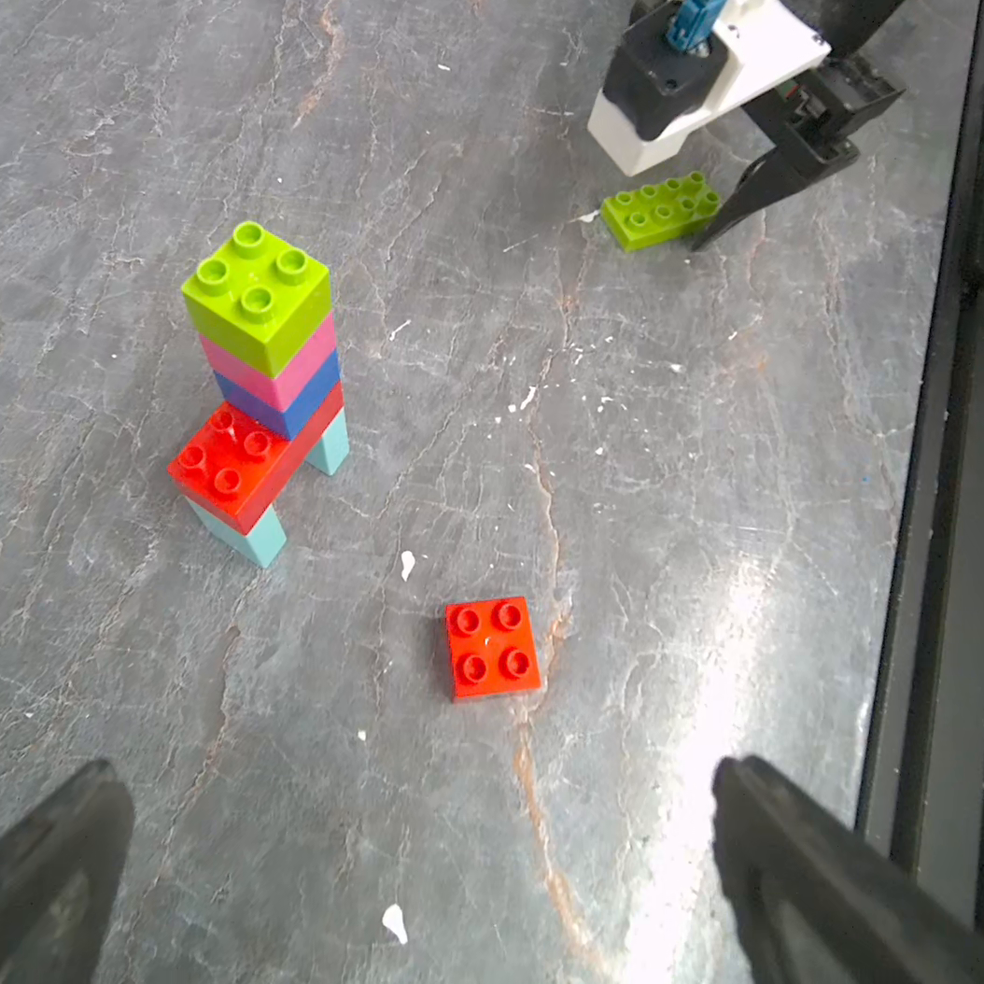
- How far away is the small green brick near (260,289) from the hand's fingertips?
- It's 0.131 meters.
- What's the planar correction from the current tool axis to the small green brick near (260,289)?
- It's 0.046 meters left and 0.040 meters up.
